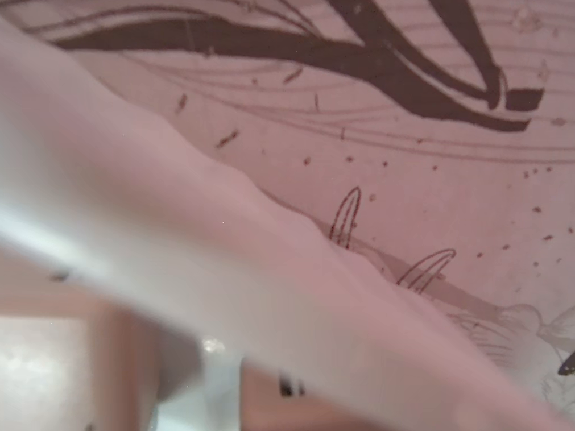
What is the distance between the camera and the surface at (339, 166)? 88 mm.
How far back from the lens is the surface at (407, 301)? 100 mm.
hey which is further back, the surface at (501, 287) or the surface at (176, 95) The surface at (501, 287).
